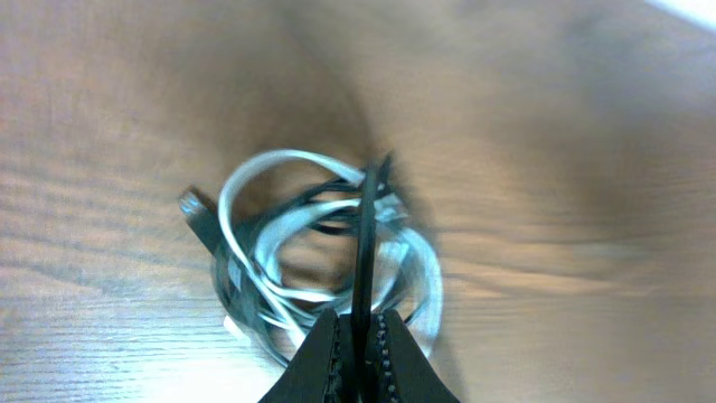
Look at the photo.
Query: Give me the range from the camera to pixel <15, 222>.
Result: 19.3 cm
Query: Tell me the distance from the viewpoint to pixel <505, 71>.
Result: 32.6 cm
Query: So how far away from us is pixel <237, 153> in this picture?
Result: 23.7 cm
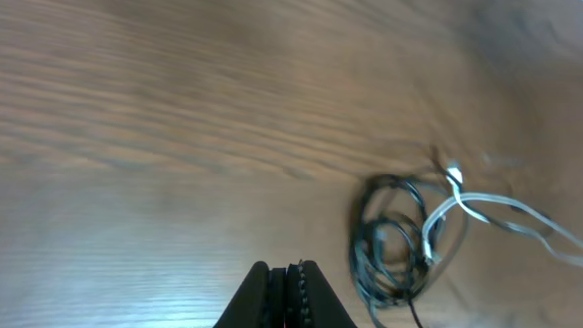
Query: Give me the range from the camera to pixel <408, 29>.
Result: 43.5 cm
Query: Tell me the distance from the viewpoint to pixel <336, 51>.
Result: 39.1 cm
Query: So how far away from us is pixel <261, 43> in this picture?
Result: 35.4 cm
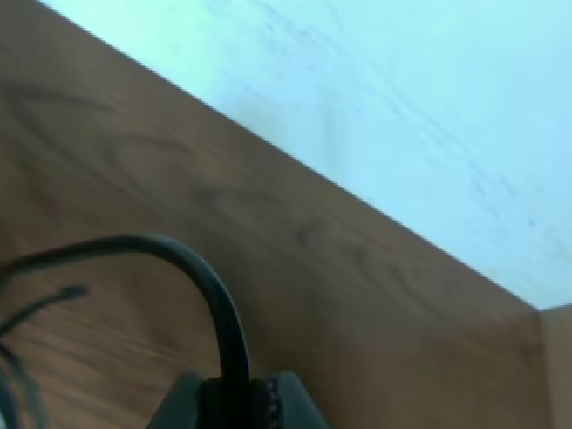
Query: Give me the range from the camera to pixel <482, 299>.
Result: 88.3 cm
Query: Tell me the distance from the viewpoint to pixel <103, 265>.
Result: 46.1 cm
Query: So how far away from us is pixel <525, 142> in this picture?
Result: 61.7 cm
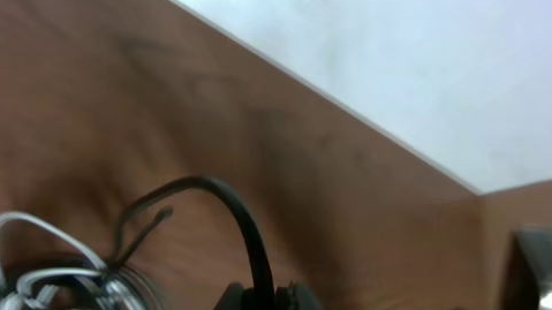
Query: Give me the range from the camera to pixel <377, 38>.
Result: 53.1 cm
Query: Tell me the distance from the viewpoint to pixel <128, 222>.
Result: 39.5 cm
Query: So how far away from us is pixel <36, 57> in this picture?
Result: 38.3 cm
